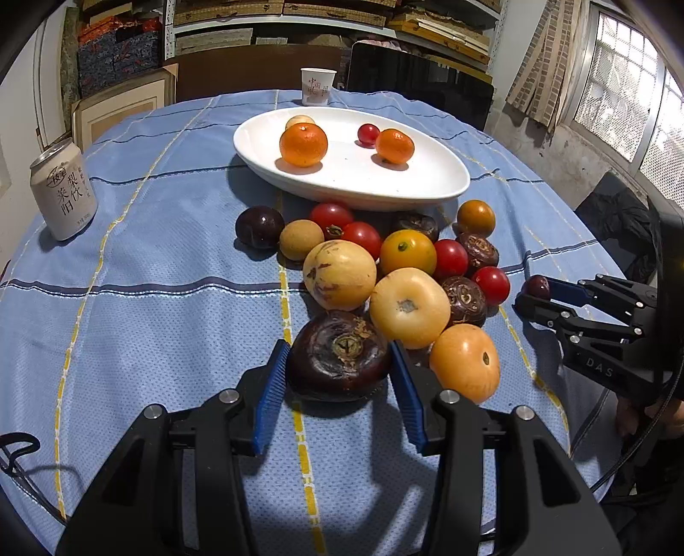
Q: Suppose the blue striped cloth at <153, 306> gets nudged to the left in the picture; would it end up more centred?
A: no
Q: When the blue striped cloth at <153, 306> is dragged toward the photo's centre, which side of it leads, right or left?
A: right
